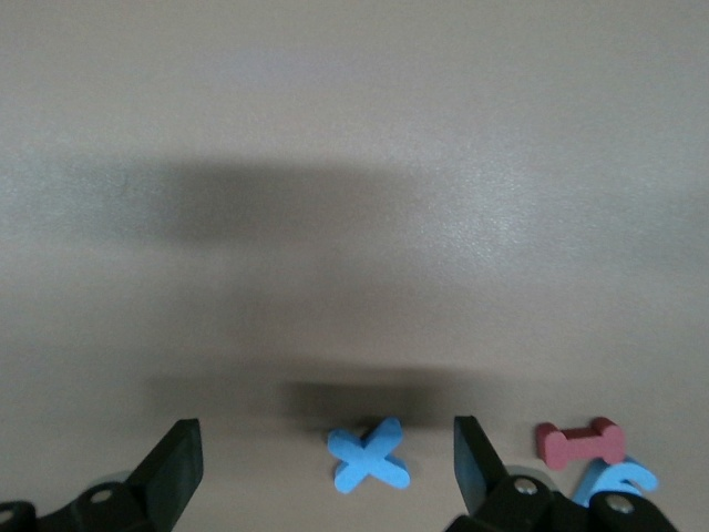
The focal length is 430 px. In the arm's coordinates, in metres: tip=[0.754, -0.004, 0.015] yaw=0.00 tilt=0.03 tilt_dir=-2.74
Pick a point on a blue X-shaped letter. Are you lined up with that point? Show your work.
Blue X-shaped letter: at (368, 457)
Going straight down, the gripper lands at: (332, 407)
Gap right in the image ≈ 0.015 m
Gap up in the image ≈ -0.018 m
Image right, in the arm's axes = (cos(yaw), sin(yaw)) = (cos(0.00), sin(0.00)) = (1.000, 0.000)
Image up, in the arm's axes = (-sin(yaw), cos(yaw)) = (0.000, 1.000)
Move = gap right · image right + gap up · image up = 0.015 · (1.000, 0.000) + (-0.018) · (0.000, 1.000) = (0.015, -0.018) m
Target = tip + move = (0.754, -0.004) + (0.015, -0.018) = (0.769, -0.022) m
Distance to move = √(0.015² + (-0.018)²) = 0.023 m
Lined up (within 0.02 m)? 0.023 ≥ 0.02, so no
